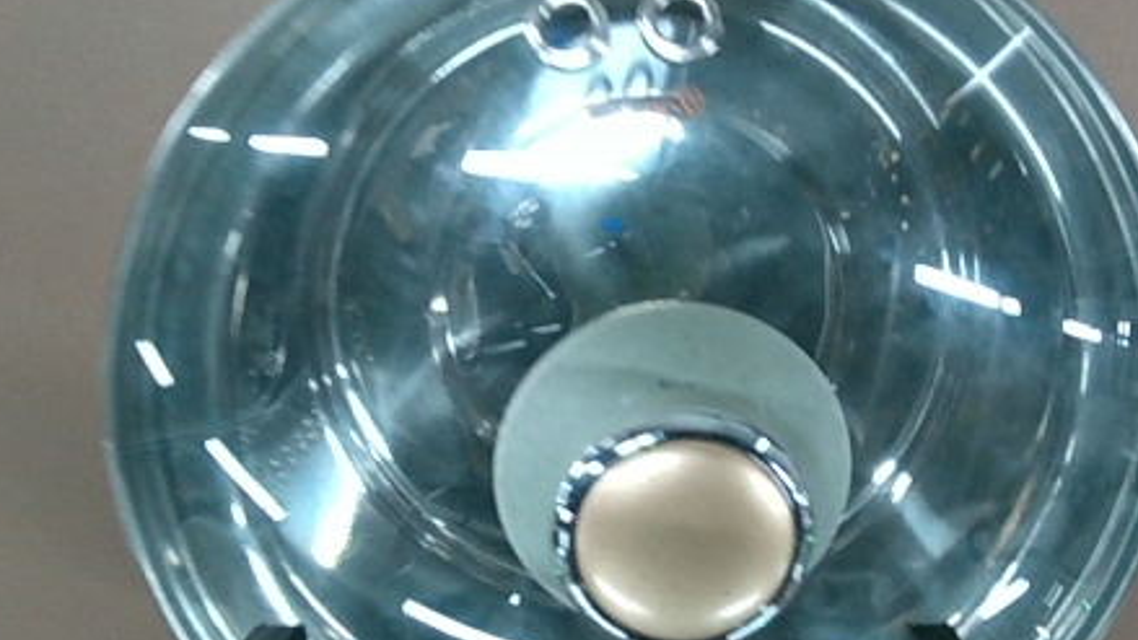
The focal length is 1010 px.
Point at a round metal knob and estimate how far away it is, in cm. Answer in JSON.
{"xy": [683, 529], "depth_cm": 17.4}
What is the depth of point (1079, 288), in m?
0.242
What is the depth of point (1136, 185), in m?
0.229
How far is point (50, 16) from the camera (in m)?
0.321
